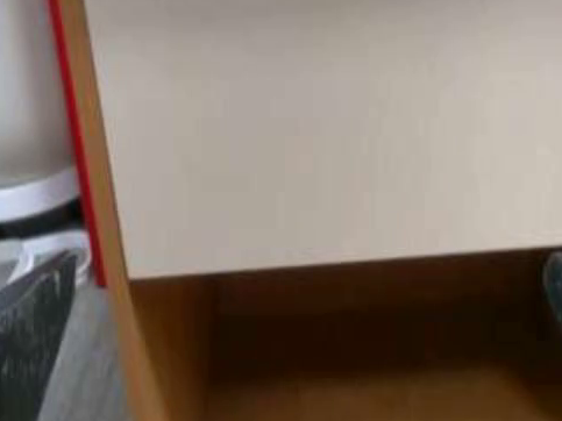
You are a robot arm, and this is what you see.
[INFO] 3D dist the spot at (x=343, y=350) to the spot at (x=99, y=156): 38.6 cm.
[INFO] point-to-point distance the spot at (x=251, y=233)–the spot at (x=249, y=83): 6.4 cm.
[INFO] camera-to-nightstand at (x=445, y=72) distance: 28.3 cm.
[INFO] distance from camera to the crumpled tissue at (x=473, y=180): Not in view.
